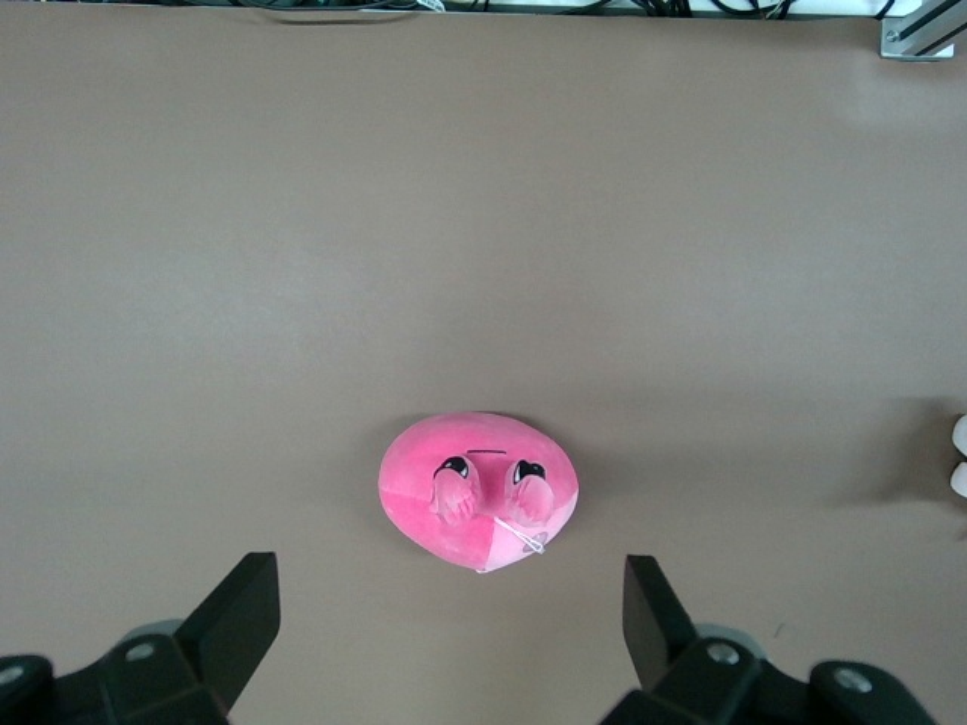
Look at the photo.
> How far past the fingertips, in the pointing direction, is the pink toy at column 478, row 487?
31.1 centimeters
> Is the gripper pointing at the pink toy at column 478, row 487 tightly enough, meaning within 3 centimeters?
no
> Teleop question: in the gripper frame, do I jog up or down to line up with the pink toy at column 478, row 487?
down
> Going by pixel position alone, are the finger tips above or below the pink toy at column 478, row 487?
below
